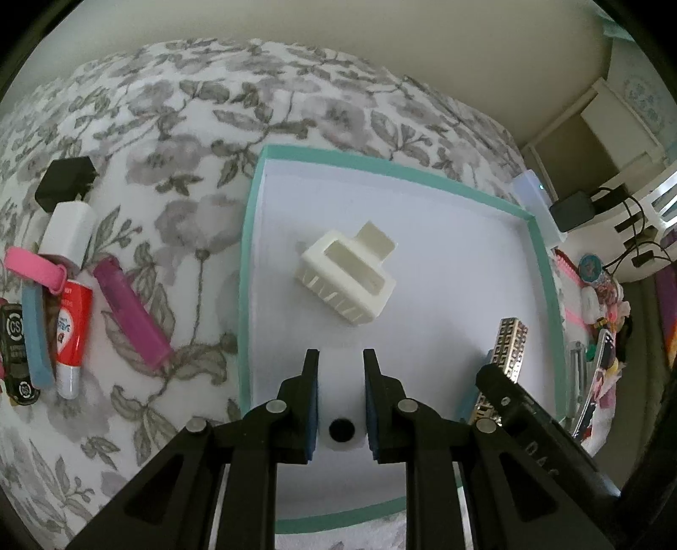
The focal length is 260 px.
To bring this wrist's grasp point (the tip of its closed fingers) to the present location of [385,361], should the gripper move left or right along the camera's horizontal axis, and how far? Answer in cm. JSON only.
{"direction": "right", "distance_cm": 3.1}

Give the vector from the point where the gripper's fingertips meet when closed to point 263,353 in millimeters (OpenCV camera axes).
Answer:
(-42, 1, 11)

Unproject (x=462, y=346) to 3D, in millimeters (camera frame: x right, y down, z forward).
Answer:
(97, 43, 182)

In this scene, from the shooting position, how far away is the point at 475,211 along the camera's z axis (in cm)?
22.6

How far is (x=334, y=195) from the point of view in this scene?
183 mm

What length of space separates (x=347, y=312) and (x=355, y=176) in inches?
4.12

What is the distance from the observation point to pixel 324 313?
0.158 m

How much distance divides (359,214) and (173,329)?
0.148 metres

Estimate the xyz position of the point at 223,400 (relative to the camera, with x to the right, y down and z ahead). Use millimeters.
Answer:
(-65, 63, 129)

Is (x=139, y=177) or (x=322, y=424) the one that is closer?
(x=322, y=424)

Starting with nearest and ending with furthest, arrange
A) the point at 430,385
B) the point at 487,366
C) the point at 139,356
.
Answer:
the point at 139,356 → the point at 487,366 → the point at 430,385

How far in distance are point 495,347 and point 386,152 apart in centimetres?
19.5

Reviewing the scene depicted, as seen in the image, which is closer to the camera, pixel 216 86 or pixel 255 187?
pixel 255 187

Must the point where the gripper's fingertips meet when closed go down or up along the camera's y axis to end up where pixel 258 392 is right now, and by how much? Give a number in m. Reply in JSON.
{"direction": "down", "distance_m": 0.022}

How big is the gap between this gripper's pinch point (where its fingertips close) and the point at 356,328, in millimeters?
35

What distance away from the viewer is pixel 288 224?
0.547ft

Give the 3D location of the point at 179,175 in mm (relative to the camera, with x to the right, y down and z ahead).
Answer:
(-119, -87, 155)

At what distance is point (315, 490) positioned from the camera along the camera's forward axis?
12.5 cm

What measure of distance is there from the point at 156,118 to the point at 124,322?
7.58 inches

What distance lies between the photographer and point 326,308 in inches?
6.25

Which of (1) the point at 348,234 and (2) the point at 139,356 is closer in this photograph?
(2) the point at 139,356

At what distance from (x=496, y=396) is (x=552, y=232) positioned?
290 mm

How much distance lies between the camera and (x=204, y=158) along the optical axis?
0.164m

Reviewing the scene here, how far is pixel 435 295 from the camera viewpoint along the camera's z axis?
0.186m

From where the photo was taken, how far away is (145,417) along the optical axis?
110 mm

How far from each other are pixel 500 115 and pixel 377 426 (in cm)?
58.6

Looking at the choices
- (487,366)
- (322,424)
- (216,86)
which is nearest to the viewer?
(322,424)
